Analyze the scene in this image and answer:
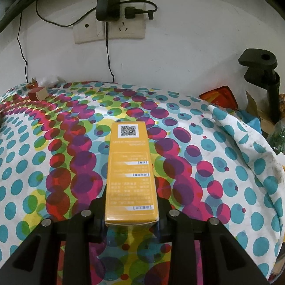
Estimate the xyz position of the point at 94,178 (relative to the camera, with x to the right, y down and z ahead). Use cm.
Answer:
(-5.0, 3.8, 13.3)

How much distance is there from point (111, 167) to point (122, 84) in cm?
25.9

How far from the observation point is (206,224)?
65 millimetres

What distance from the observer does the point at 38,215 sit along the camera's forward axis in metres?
0.094

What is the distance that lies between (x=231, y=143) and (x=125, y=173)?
0.606ft

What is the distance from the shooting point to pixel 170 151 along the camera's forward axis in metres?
0.165

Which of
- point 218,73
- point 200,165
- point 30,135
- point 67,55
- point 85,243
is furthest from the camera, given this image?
point 67,55

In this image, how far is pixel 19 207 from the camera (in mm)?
93

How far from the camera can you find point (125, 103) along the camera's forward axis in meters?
0.239

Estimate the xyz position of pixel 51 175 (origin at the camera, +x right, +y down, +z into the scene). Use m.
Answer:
(-0.106, 0.038, 0.130)

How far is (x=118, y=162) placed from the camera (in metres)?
0.089

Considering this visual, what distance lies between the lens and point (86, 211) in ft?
0.228

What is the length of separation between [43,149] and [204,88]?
32.5 cm

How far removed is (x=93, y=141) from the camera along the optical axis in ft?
0.562

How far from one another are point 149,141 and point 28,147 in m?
0.188

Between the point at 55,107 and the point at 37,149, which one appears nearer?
the point at 37,149

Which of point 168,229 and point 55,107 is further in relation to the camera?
point 55,107
